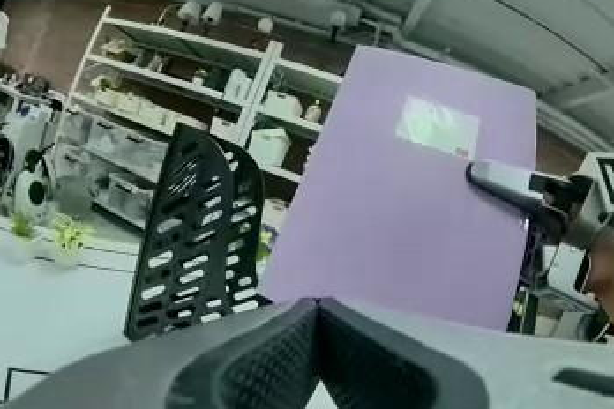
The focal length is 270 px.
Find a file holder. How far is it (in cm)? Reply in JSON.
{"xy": [193, 231], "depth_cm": 29.0}
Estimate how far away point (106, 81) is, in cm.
220.8
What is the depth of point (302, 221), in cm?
26.4
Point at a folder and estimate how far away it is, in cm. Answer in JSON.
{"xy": [406, 187], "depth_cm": 26.6}
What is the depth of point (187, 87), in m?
2.21
